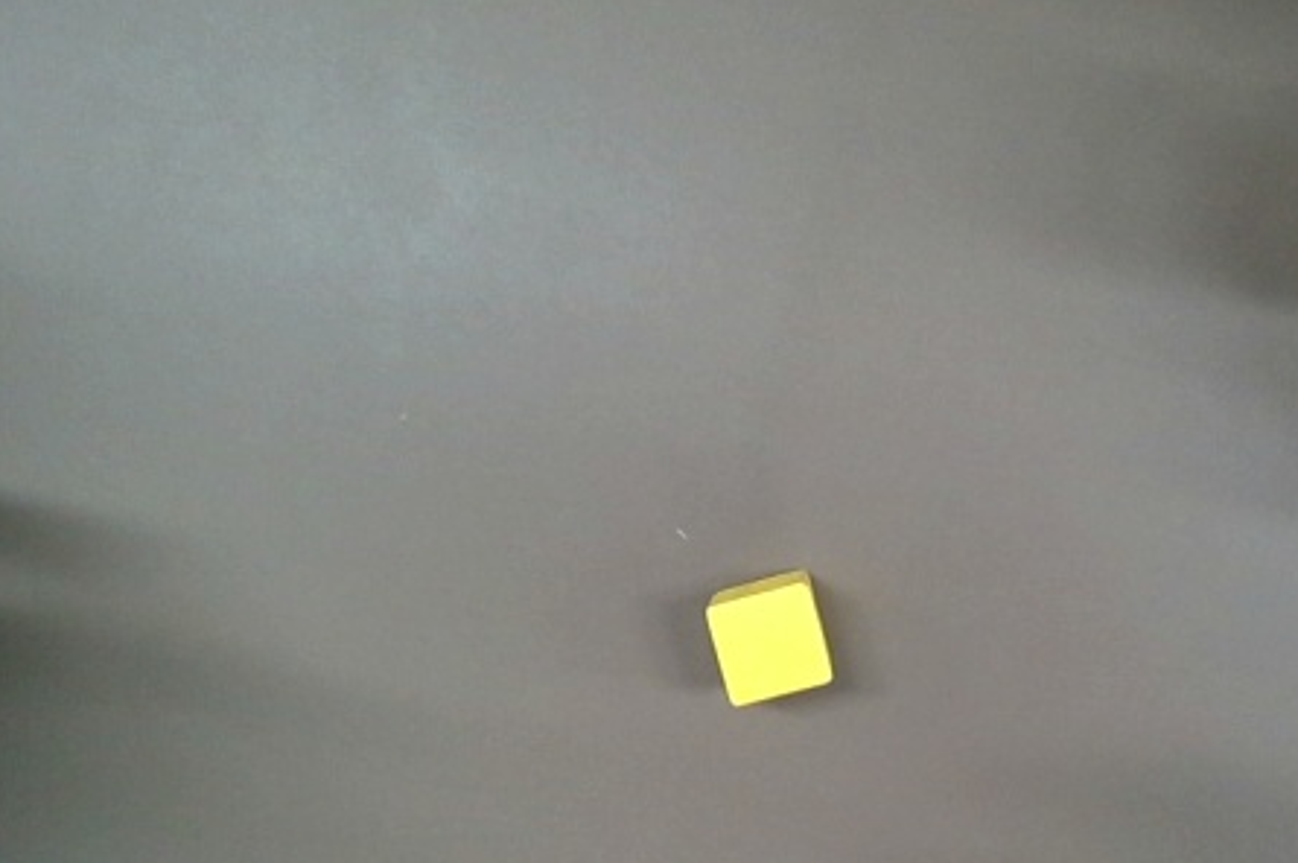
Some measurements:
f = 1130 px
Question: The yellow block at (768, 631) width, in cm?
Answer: 5.0

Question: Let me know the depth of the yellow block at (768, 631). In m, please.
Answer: 0.527

